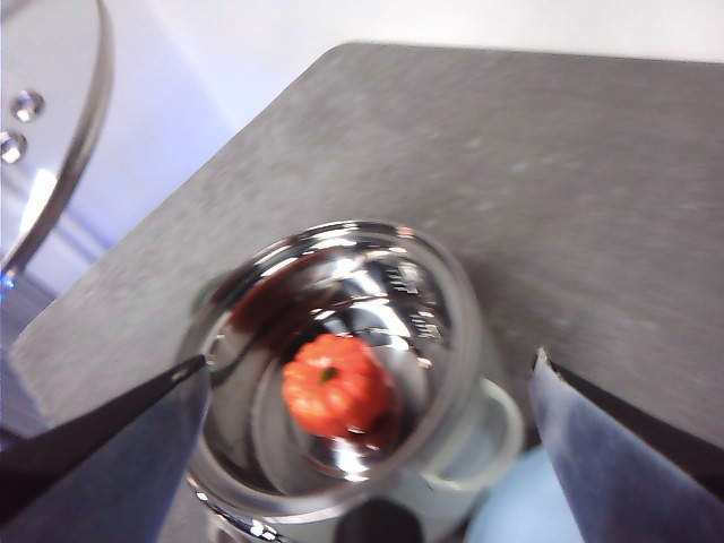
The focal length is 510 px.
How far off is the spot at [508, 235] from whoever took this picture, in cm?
54.0 cm.
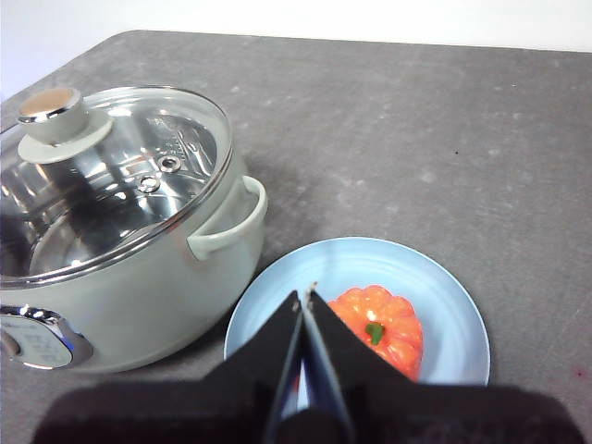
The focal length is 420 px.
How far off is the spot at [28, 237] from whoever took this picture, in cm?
37.2 cm.
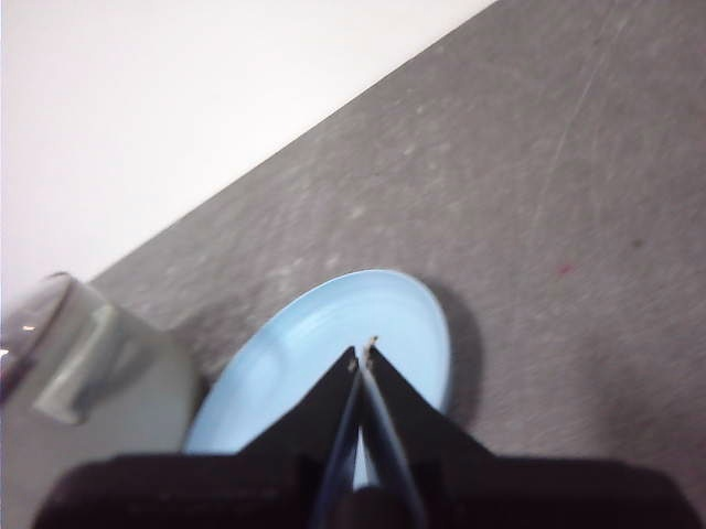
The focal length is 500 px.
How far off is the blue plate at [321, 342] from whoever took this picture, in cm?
36.0 cm.
